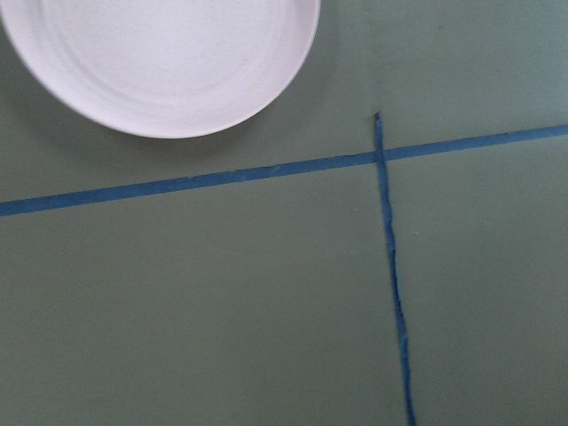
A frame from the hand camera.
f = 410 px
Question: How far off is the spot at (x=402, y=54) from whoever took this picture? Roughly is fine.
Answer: Roughly 37 cm.

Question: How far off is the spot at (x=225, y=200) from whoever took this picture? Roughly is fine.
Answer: Roughly 33 cm.

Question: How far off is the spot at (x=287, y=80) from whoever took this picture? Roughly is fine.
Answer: Roughly 33 cm.

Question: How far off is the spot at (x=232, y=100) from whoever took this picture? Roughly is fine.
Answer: Roughly 32 cm.

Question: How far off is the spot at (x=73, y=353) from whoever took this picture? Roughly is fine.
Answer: Roughly 31 cm.

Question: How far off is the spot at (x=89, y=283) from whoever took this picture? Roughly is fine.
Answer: Roughly 31 cm.

